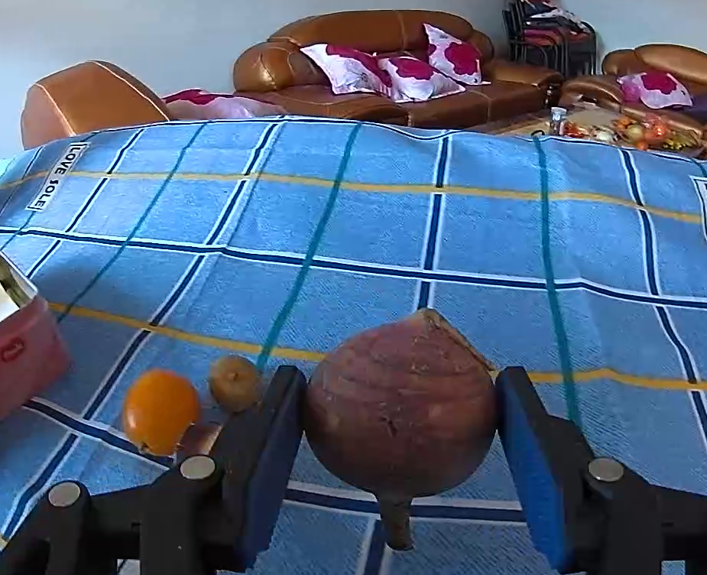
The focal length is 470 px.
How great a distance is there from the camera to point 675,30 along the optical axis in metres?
2.704

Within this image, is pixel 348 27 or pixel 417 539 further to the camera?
pixel 348 27

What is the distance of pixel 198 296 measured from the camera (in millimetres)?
288

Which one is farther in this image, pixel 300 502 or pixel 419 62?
pixel 419 62

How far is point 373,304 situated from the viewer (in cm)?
27.4

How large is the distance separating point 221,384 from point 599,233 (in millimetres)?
261

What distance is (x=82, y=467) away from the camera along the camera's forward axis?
182mm

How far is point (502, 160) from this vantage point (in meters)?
0.341

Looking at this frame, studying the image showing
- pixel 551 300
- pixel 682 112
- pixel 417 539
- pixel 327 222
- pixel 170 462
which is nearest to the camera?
pixel 417 539

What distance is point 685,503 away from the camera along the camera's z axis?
0.203ft

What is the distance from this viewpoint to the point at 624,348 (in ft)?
0.742

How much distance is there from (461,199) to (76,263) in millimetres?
302

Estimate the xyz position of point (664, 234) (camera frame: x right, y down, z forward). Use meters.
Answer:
(0.223, -0.035, 0.283)

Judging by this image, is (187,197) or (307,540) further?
(187,197)

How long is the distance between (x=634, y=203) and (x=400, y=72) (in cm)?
230.0

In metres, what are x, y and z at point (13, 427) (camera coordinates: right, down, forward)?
(-0.186, 0.078, 0.198)

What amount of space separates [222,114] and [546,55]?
2.916 m

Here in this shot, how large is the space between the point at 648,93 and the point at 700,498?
3.294 meters

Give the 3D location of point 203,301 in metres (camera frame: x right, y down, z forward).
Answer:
(-0.094, 0.010, 0.283)

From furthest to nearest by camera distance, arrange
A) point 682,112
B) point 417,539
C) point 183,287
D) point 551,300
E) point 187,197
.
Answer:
point 682,112 → point 187,197 → point 183,287 → point 551,300 → point 417,539

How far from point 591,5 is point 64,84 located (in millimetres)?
3994

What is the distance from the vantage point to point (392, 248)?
311mm

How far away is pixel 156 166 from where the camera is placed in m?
0.395
